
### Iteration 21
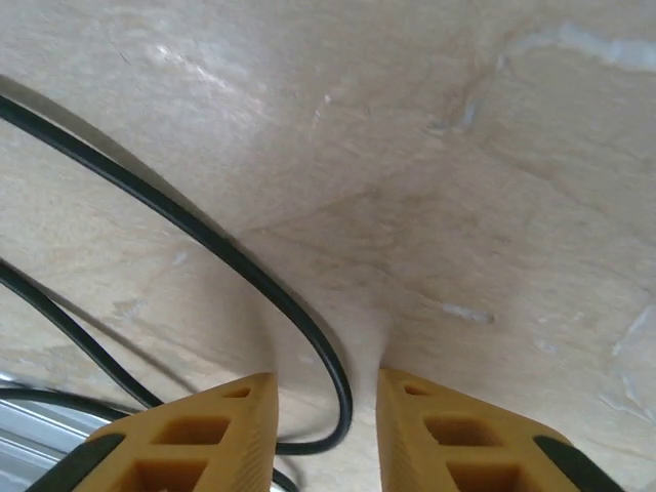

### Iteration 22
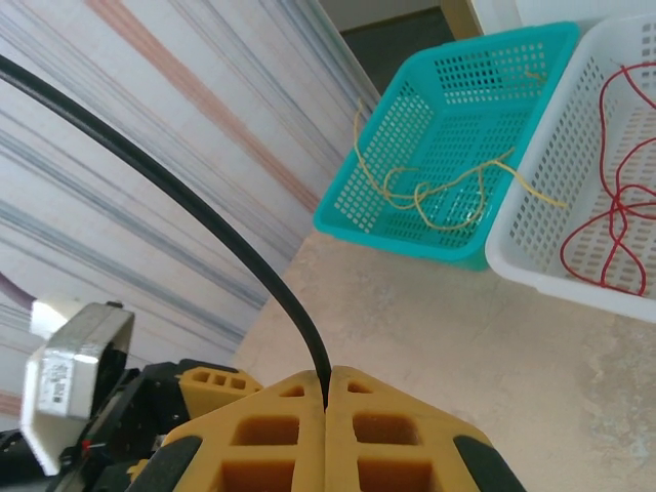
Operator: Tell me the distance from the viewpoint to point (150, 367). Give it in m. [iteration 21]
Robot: That's 0.103 meters.
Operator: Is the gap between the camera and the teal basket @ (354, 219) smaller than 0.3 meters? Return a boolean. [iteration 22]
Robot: false
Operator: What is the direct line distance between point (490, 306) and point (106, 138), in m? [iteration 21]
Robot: That's roughly 0.073 meters.
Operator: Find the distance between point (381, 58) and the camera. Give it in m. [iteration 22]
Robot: Its depth is about 2.589 meters.
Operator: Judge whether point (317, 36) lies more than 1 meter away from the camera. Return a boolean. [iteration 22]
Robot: false
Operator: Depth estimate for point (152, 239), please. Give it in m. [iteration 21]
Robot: About 0.078 meters from the camera.
